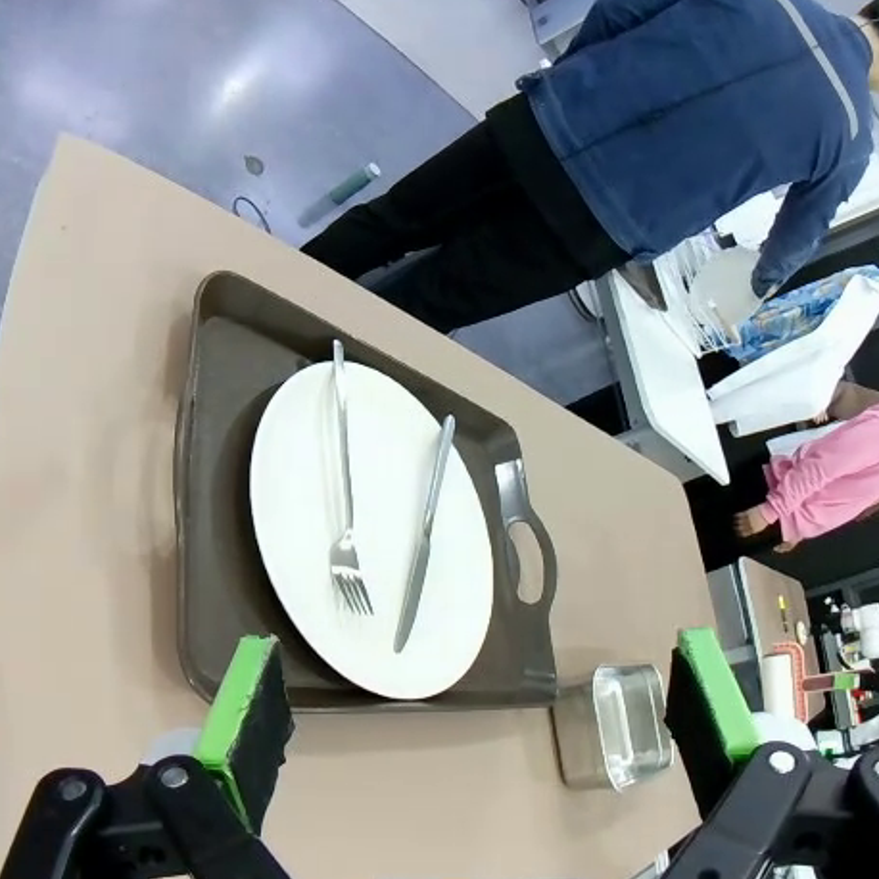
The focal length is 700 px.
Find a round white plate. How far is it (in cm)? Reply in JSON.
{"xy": [396, 432], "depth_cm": 56.1}
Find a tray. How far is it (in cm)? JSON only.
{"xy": [250, 340], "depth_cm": 47.4}
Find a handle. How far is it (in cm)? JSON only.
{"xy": [446, 427], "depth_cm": 60.2}
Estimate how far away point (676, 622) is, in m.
1.007
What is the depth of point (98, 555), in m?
0.332
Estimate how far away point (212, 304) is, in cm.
44.0
